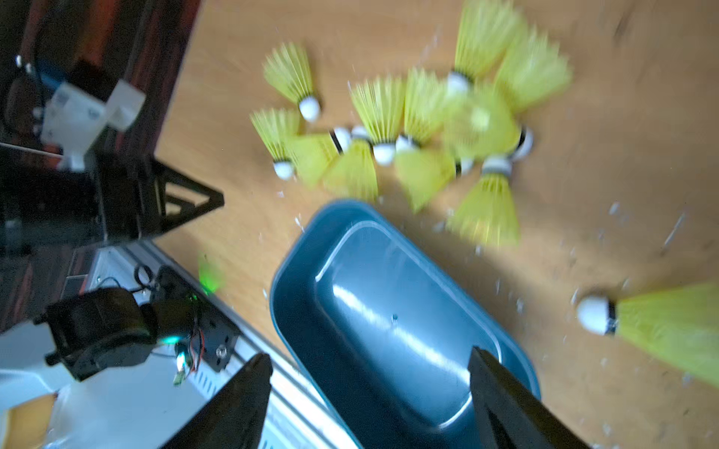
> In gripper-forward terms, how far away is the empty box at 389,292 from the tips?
Something like 16.2 cm.
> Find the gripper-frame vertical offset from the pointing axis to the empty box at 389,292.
The gripper should go 10.6 cm down.
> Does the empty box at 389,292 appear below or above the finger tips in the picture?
The empty box at 389,292 appears above the finger tips in the picture.
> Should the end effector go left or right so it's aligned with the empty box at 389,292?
Right, I think.
